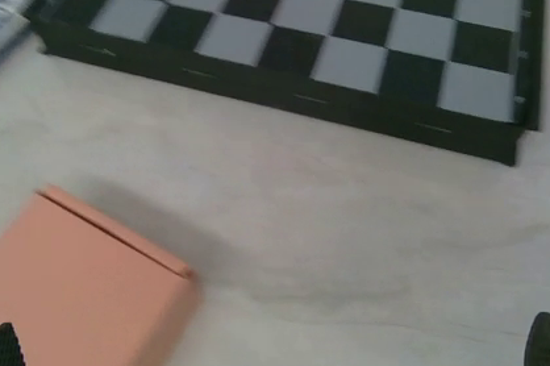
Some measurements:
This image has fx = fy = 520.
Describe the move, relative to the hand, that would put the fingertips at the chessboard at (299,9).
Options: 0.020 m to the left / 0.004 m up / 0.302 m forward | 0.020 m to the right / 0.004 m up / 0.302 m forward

0.020 m to the right / 0.004 m up / 0.302 m forward

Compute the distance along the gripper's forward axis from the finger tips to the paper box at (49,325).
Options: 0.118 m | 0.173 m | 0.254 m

0.118 m

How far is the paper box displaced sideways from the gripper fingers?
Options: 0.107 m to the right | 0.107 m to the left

0.107 m to the left

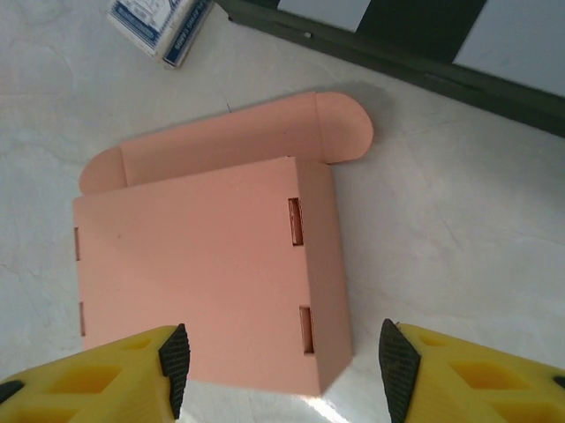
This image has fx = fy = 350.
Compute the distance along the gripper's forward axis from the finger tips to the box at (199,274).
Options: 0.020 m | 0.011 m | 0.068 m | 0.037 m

0.068 m

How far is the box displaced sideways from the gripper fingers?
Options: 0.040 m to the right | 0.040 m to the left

0.040 m to the left

